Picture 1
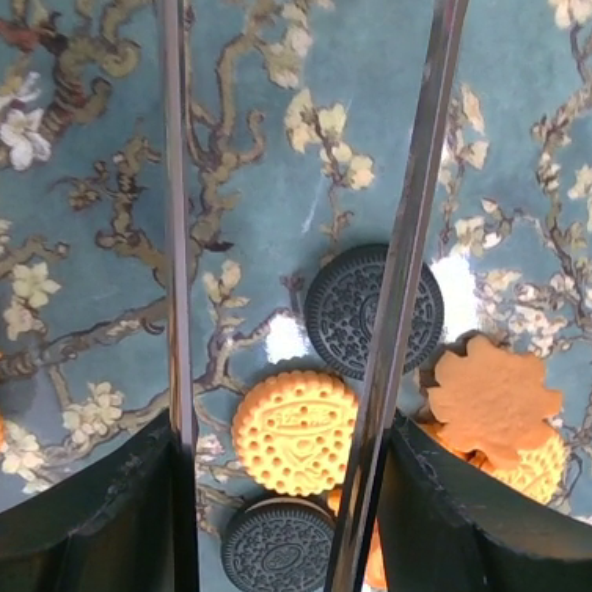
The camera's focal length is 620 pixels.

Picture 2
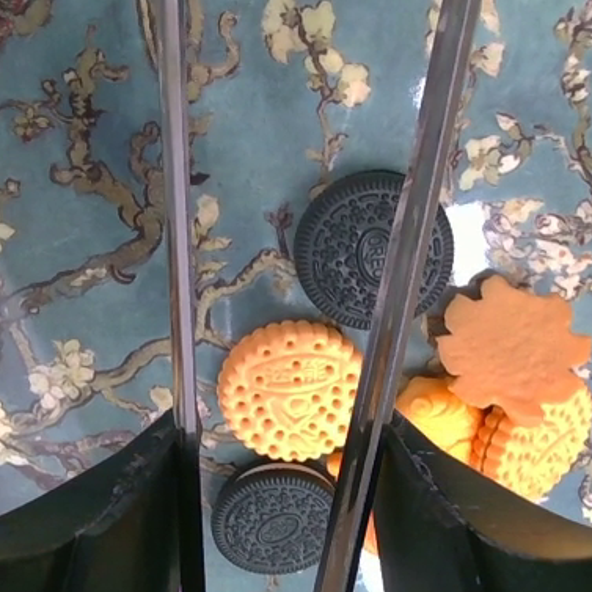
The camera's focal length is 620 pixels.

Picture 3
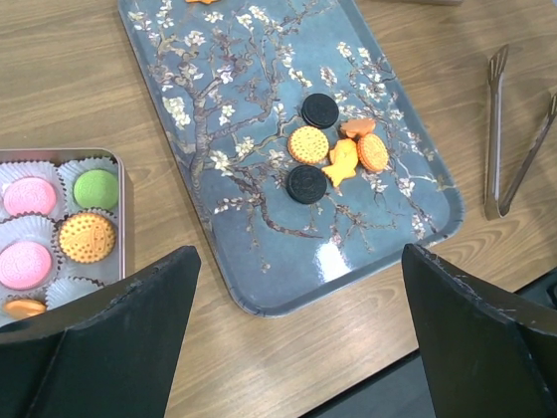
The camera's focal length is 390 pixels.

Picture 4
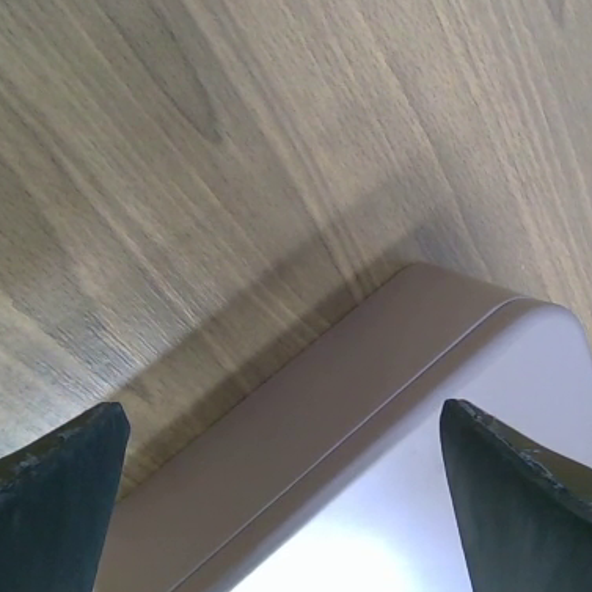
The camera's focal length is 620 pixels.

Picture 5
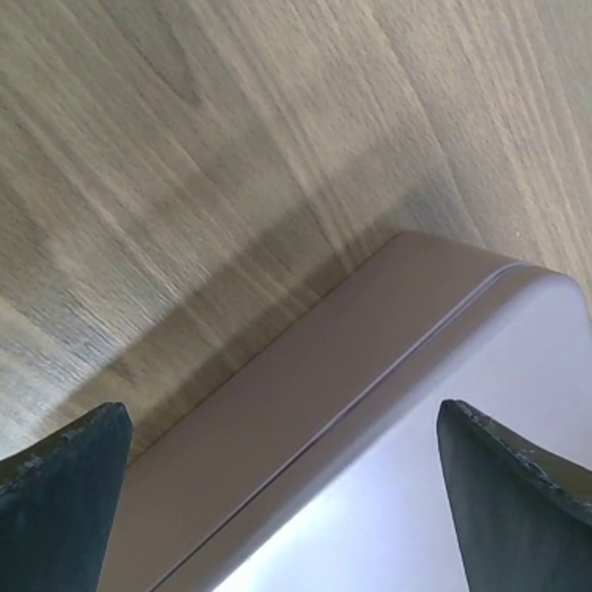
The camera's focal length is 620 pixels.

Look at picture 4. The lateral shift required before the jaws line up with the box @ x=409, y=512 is 1.5 in to the right.
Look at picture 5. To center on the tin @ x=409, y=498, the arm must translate right.
